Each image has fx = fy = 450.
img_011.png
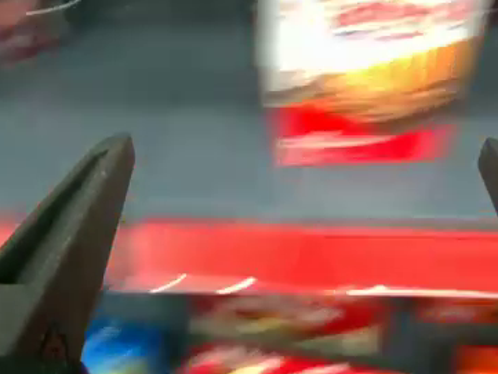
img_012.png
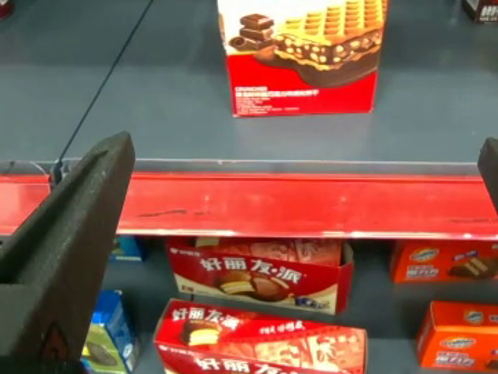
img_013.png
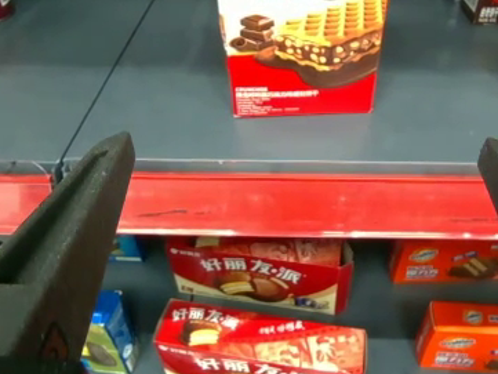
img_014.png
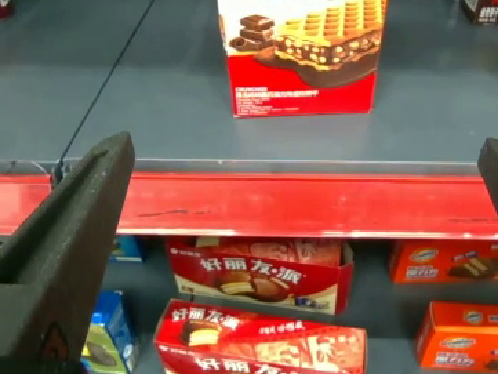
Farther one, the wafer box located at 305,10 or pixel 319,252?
pixel 319,252

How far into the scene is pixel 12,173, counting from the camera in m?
0.304

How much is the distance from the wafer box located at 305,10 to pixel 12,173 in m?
0.219

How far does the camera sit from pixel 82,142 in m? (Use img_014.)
0.319

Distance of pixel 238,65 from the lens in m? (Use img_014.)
0.307

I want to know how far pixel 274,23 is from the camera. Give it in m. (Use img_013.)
0.288

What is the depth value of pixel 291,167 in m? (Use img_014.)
0.300

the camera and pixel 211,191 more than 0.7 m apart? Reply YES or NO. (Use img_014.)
NO

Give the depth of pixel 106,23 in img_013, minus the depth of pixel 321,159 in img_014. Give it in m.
0.149

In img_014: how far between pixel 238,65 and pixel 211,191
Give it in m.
0.089

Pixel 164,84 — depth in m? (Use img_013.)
0.367

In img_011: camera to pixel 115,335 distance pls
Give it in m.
0.557

